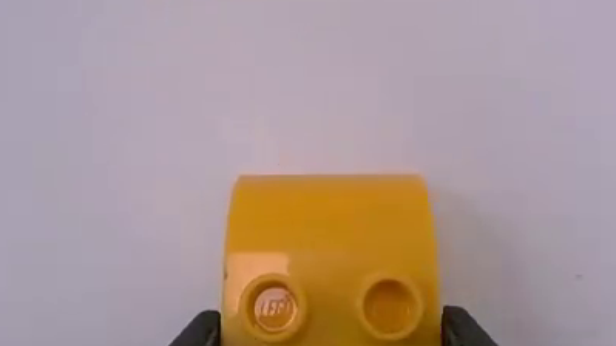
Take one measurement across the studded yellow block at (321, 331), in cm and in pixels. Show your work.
Actual span ≈ 3.0 cm
Opposite edges: (223, 331), (439, 331)
Span in the image = 439 - 223 = 216 px
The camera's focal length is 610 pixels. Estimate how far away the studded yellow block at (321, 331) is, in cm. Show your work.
Depth = focal length * actual span / span in the image = 610 * 3.0 / 216 = 8.5 cm
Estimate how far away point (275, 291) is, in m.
0.086
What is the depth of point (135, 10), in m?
0.127
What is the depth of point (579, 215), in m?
0.112
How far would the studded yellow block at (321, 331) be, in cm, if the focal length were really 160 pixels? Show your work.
Depth = focal length * actual span / span in the image = 160 * 3.0 / 216 = 2.2 cm
